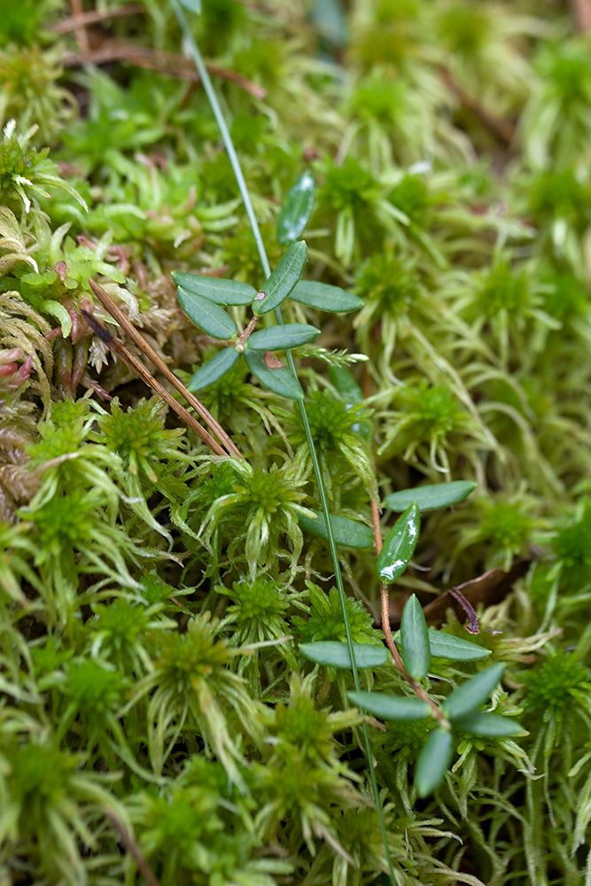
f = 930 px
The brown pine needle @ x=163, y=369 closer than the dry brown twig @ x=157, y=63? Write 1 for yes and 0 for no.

1

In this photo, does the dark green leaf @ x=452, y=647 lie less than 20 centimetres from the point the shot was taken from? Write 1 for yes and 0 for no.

1

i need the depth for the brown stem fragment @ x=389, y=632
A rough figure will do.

8 centimetres

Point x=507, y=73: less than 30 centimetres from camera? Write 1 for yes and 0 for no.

1

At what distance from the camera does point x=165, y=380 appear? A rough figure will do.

9 centimetres

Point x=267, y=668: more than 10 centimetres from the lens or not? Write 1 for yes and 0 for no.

0

